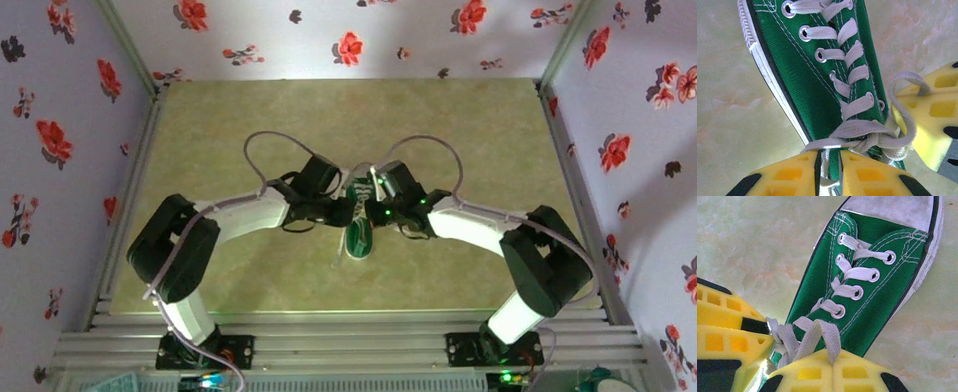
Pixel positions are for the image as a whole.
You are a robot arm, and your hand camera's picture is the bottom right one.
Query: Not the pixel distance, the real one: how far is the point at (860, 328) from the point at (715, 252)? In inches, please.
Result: 9 inches
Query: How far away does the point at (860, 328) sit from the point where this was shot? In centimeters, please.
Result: 11 centimeters
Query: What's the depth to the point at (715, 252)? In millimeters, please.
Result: 211 millimeters
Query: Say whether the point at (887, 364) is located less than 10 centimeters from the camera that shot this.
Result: no
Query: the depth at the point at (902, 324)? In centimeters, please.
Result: 13 centimeters
